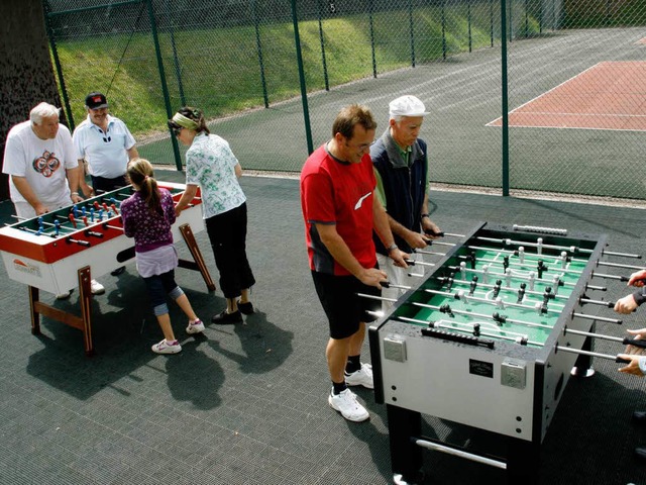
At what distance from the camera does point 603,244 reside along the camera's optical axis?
136 inches

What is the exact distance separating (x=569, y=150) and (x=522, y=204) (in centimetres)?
275

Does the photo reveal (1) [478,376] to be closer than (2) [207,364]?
Yes

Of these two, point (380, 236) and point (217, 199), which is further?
point (217, 199)

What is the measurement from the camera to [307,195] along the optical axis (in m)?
3.23

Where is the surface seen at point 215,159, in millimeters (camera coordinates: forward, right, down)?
(4617, -803, -622)

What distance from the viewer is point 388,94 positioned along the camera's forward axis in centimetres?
1605

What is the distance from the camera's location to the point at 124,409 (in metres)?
4.05

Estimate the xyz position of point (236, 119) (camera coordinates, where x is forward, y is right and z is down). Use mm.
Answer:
(14555, -2033, -2888)

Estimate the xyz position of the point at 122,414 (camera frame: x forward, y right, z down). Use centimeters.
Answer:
(399, -130, 111)

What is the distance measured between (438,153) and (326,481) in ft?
23.4

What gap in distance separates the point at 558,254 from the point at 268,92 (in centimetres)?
1365

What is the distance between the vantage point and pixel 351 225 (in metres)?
3.41

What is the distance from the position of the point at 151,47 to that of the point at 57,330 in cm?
1441

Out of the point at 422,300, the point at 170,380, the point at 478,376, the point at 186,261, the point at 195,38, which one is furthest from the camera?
the point at 195,38

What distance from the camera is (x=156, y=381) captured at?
4.34 meters

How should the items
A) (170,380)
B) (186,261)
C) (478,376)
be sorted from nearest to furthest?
1. (478,376)
2. (170,380)
3. (186,261)

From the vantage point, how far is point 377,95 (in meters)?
16.1

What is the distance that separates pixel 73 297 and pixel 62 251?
1.43 metres

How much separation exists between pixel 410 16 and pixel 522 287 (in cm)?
1453

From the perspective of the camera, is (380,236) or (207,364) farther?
(207,364)

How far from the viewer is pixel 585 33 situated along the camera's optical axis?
15.2 meters

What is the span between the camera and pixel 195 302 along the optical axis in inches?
215
